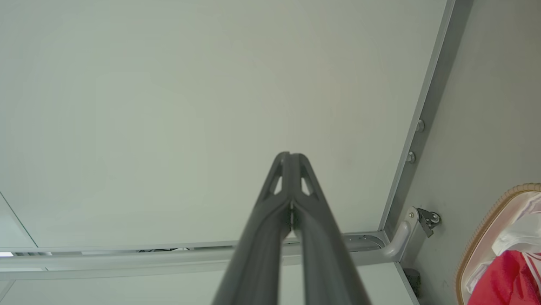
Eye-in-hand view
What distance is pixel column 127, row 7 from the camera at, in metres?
0.534m
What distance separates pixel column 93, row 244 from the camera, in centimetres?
89.4cm
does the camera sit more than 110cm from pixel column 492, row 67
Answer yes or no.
no
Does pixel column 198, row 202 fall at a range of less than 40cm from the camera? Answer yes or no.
no
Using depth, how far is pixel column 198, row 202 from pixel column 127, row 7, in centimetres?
53.5cm
